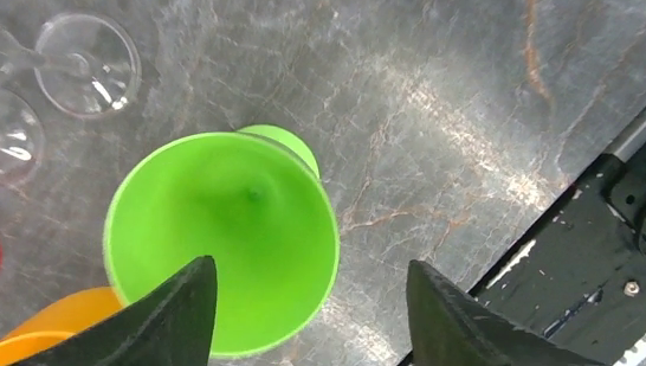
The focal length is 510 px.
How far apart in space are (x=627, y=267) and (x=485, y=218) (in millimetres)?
107

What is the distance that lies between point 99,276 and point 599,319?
354mm

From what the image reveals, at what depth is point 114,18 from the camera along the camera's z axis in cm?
32.7

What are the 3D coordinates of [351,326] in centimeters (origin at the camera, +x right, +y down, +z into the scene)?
(2.1, 10.3, 36.1)

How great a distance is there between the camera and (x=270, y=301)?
0.671ft

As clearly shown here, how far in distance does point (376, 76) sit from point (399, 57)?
19mm

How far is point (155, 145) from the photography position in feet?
1.116

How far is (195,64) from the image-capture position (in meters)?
0.332

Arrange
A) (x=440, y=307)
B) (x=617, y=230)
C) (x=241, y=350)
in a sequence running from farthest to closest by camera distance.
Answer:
(x=617, y=230) > (x=241, y=350) > (x=440, y=307)

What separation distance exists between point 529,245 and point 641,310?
0.315 ft

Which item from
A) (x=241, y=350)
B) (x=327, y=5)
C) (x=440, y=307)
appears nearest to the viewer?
(x=440, y=307)

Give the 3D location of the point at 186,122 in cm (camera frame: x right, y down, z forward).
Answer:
(-9.0, -3.9, 33.7)

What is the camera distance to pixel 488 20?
331mm

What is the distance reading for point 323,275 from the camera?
187 millimetres

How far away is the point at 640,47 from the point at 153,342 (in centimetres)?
36.0

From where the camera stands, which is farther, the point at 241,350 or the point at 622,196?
the point at 622,196

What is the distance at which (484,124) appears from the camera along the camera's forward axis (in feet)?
1.119

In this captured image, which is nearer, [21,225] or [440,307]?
[440,307]

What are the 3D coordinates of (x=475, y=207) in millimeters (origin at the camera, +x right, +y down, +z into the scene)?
(104, 17, 349)

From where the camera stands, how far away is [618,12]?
33.2 centimetres

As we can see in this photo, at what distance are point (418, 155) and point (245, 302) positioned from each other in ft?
0.583

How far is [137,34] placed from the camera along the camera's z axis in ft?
1.077

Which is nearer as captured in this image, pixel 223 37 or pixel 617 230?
pixel 223 37
